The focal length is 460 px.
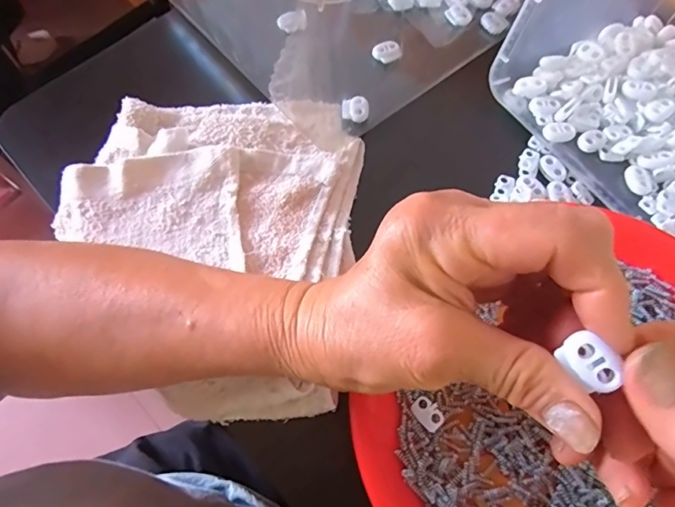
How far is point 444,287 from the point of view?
0.521 ft

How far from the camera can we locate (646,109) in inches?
12.73

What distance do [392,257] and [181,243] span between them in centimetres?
17.9

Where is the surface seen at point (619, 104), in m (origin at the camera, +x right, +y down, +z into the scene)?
(0.200, -0.106, 0.328)

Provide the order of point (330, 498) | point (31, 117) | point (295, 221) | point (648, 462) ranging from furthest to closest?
point (330, 498), point (31, 117), point (295, 221), point (648, 462)

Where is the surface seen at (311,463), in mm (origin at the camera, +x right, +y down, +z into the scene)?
(-30, 249, 549)

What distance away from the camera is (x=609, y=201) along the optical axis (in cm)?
31.1

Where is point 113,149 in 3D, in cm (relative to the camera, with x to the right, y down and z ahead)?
(-15.5, -7.2, 32.0)

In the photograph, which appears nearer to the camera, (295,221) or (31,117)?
(295,221)

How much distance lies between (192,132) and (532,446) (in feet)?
0.962

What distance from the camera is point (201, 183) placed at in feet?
1.008

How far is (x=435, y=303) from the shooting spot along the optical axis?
159 millimetres

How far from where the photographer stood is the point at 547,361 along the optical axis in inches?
6.21

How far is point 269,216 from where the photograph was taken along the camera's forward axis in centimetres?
30.3

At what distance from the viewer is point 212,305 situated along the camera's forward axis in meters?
0.212

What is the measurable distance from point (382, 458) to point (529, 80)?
0.911ft

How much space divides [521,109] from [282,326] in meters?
0.262

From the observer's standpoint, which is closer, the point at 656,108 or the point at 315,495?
the point at 656,108

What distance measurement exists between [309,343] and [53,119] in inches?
12.76

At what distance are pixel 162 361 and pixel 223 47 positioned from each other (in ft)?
0.788

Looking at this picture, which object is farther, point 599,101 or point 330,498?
point 330,498

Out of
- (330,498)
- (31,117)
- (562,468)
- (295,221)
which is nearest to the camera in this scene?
(562,468)

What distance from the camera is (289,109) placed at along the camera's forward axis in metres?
0.345
